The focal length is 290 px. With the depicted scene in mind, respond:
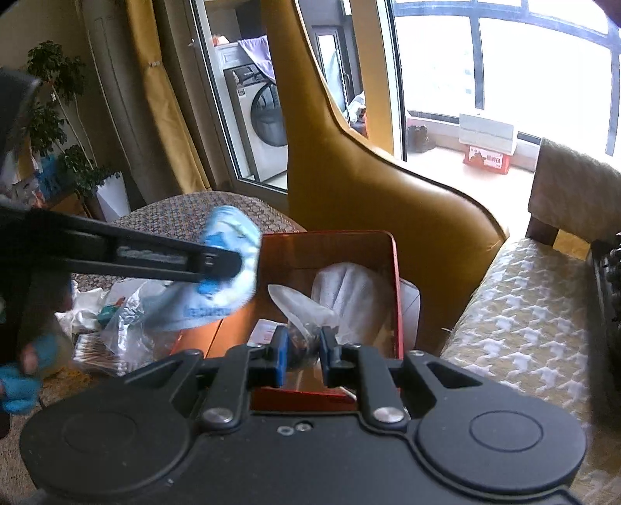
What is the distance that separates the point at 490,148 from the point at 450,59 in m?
0.783

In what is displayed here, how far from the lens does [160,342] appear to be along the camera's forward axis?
0.954 ft

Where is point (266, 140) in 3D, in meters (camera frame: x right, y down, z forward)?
(-0.259, -0.831, 1.772)

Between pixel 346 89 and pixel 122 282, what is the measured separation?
2.490m

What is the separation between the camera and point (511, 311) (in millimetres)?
300

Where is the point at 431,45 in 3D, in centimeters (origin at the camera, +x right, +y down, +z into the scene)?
(96.5, -169.4, 158.3)

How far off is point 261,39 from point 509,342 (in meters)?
2.023

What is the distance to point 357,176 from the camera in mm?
629

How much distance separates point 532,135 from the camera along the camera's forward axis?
1.422m

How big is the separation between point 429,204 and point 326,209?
0.286m

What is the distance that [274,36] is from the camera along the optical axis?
22.08 inches

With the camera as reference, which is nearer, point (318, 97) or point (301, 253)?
point (301, 253)

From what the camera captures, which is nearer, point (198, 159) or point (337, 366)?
point (337, 366)

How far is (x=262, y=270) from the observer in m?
0.331

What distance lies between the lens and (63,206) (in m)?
1.286

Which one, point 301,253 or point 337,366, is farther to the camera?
point 301,253

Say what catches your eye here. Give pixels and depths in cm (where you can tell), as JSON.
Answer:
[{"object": "white folded cloth", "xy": [349, 291], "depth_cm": 26.3}, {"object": "red box", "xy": [394, 272]}]

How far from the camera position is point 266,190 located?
4.817 ft
